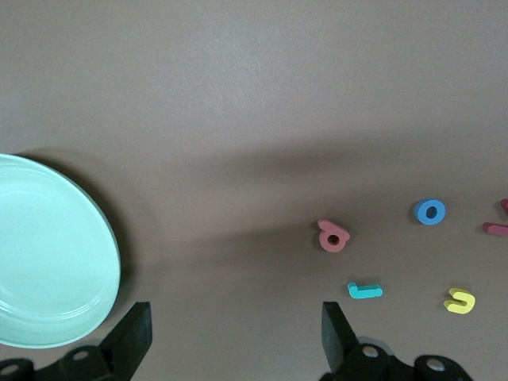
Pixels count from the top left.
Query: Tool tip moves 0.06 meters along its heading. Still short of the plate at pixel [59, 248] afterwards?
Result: Yes.
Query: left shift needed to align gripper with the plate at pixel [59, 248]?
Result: Yes.
